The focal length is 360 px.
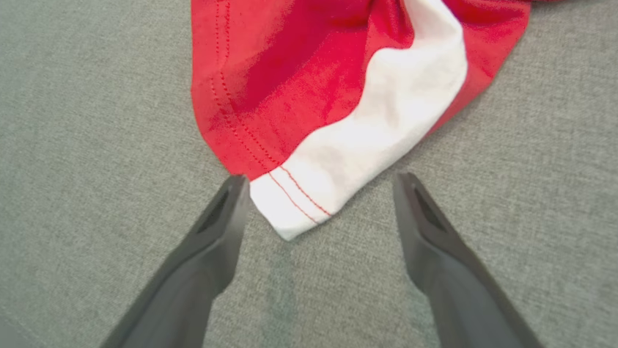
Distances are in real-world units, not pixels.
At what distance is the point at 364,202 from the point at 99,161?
0.133 meters

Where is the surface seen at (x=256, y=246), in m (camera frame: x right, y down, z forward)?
(-0.019, 0.027, 0.136)

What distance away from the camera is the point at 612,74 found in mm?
123

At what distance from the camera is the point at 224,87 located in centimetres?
14.3

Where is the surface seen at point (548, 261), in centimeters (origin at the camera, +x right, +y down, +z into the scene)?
(7.0, 2.6, 10.7)

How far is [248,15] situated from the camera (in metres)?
0.150

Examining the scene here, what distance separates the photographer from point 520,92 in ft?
0.423

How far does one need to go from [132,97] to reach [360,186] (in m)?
0.134

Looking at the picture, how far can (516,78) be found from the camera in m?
0.132

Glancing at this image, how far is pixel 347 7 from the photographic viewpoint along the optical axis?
0.148 m

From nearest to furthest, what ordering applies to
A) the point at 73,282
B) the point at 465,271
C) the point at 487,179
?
1. the point at 465,271
2. the point at 487,179
3. the point at 73,282

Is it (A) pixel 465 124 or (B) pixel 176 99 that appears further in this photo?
(B) pixel 176 99

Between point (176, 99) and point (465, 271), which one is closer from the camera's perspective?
point (465, 271)

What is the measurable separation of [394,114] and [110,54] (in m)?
0.178

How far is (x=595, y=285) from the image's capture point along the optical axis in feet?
0.332

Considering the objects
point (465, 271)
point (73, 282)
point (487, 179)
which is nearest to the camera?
point (465, 271)

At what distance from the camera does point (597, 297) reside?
0.100 meters

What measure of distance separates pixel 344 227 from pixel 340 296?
22mm

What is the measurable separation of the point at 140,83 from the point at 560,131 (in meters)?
0.191

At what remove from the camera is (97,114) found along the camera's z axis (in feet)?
0.626

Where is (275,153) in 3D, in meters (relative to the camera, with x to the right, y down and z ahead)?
(-0.013, -0.008, 0.142)

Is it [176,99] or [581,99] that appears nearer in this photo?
[581,99]

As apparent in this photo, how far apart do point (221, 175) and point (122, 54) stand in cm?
11.5
